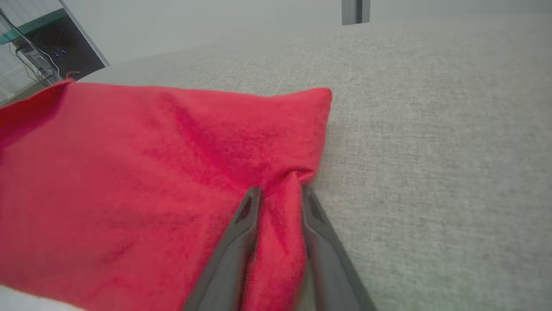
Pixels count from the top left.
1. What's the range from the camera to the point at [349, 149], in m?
0.110 m
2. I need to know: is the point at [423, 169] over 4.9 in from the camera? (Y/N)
N
